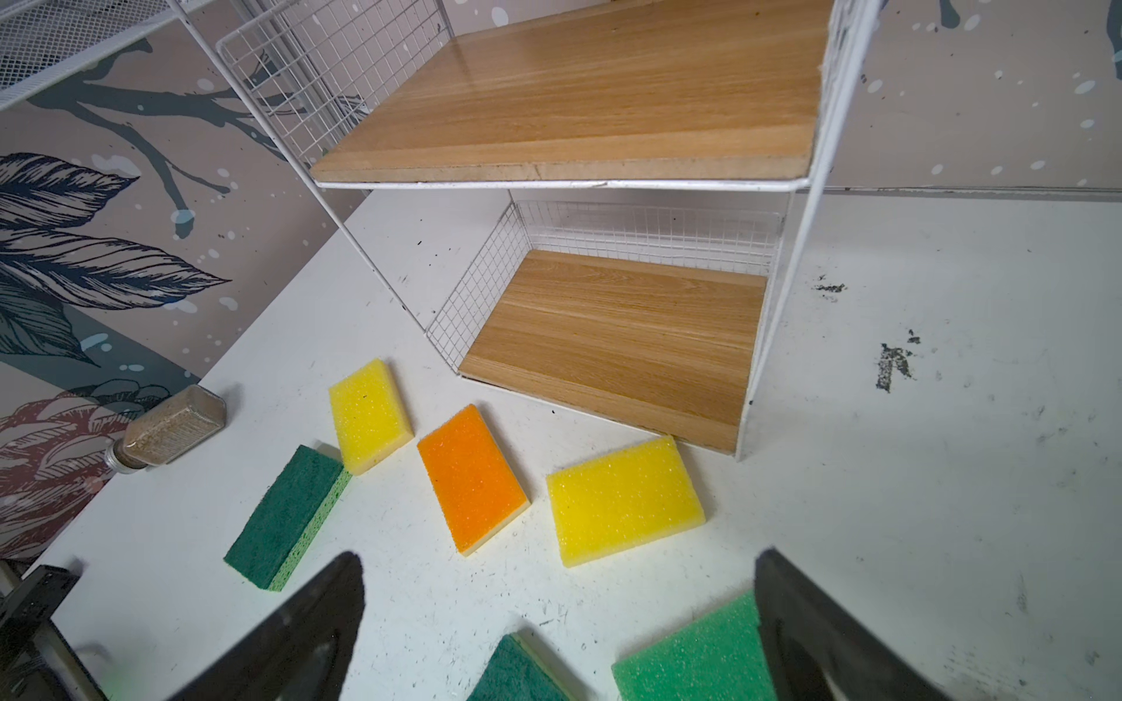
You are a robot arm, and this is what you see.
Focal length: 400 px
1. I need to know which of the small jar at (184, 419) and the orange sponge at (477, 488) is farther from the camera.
The small jar.
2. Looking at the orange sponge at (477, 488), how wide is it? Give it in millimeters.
69 mm.
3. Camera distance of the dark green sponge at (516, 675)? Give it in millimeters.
269 mm.
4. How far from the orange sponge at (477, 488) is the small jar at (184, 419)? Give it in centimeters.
39.8 cm.
